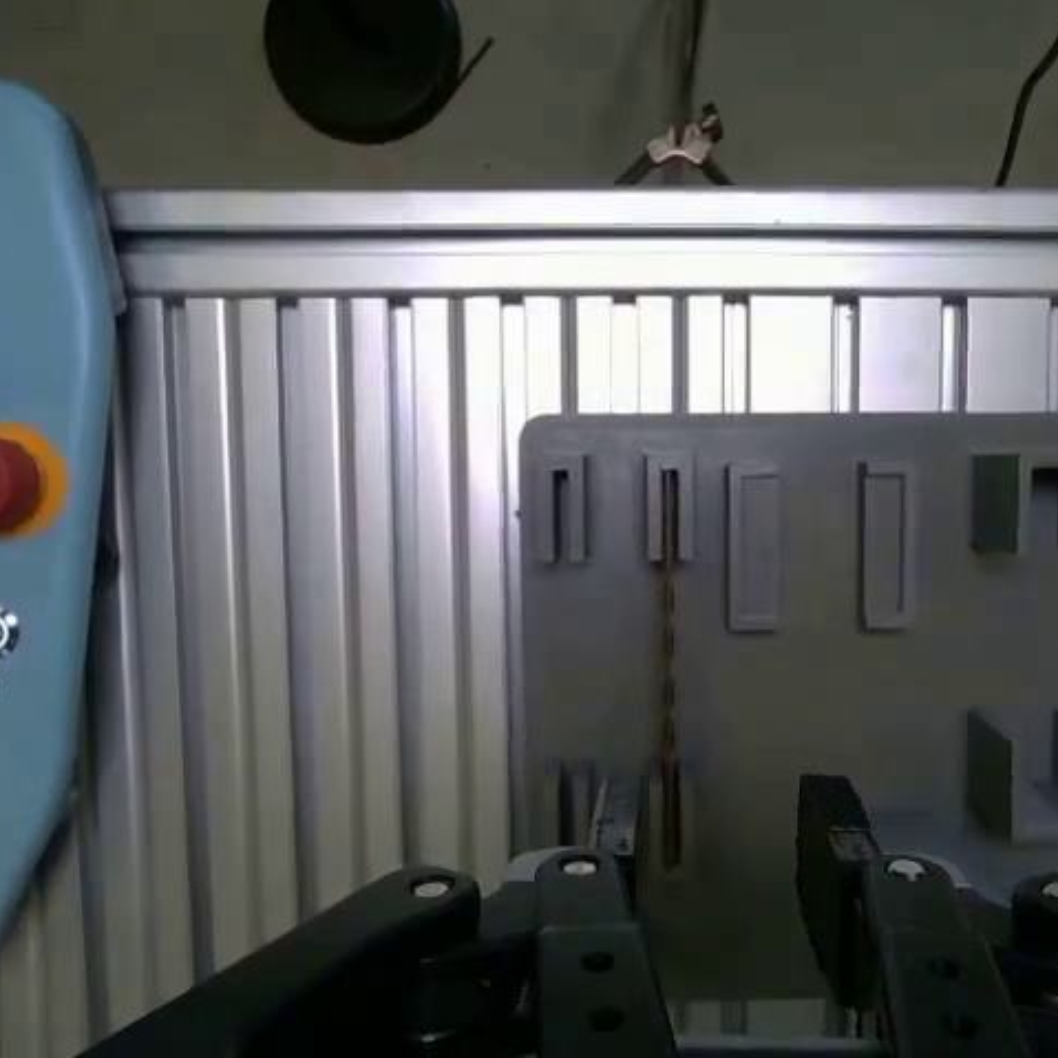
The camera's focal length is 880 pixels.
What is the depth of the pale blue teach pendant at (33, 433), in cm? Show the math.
Actual size ≈ 25.5 cm
Endpoints: (33, 93), (33, 877)
Size in pixels = 877 - 93 = 784 px
Depth = focal length * actual size / size in pixels = 880 * 25.5 / 784 = 28.6 cm
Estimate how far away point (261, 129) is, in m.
1.084
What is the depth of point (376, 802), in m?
0.320
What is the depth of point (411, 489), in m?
0.313
